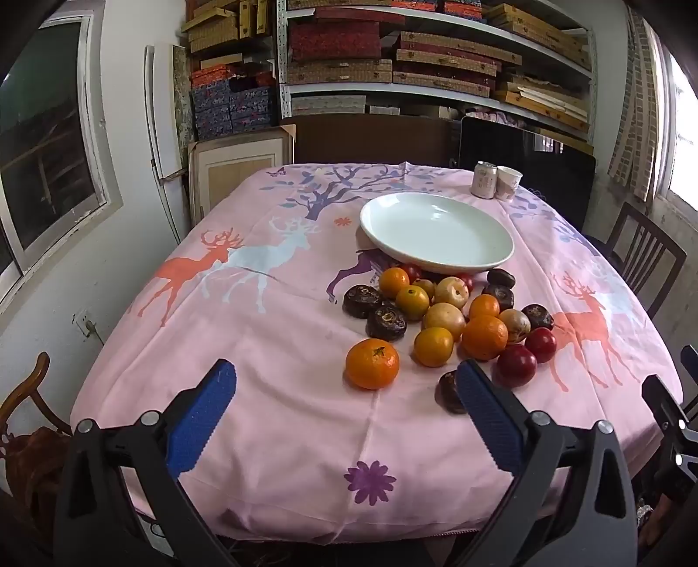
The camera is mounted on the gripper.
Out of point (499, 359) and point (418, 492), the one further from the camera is point (499, 359).
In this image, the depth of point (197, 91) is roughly 111.5cm.
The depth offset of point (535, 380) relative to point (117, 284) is -72.9cm.
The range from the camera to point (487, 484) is 13.4cm.
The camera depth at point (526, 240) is 43.7cm.
